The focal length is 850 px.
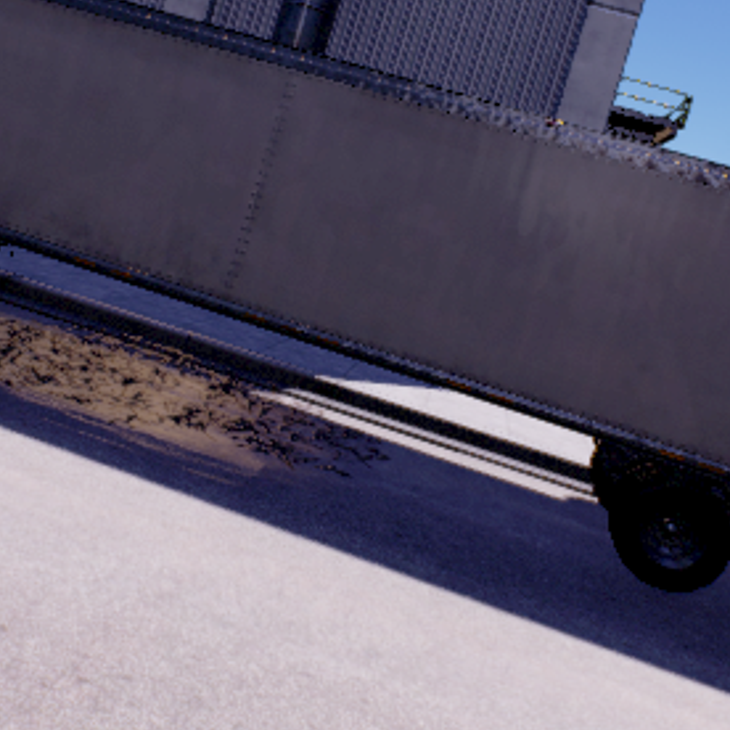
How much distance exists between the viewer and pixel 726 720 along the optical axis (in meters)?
6.13

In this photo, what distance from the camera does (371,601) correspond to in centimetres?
623

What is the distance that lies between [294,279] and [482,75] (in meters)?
8.81

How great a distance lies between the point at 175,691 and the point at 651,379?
17.6 ft

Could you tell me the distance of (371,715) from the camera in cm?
488

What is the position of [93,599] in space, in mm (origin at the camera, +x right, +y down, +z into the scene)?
(-1540, 1277, 5151)

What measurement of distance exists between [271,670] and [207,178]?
17.3 feet

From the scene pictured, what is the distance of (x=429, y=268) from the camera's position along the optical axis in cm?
839

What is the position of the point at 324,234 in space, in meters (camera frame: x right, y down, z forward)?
(-0.41, -1.38, 8.52)

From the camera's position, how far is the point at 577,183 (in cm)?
805

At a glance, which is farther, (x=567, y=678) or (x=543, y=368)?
(x=543, y=368)

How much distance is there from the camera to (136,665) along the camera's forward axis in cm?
466

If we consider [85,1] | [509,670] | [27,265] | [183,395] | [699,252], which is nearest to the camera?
[509,670]

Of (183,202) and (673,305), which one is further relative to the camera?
(183,202)

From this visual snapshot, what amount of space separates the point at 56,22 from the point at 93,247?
8.14 feet

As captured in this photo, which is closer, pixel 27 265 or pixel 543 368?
pixel 543 368

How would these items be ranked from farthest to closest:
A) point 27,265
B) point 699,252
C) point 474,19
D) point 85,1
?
point 474,19 > point 27,265 > point 85,1 > point 699,252

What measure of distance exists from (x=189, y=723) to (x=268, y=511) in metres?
2.97

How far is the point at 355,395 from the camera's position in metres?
11.8

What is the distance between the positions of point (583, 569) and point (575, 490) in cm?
302

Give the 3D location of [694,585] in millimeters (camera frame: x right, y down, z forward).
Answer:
(3101, 1986, 8334)

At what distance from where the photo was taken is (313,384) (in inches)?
468

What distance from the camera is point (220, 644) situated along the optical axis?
5104 millimetres
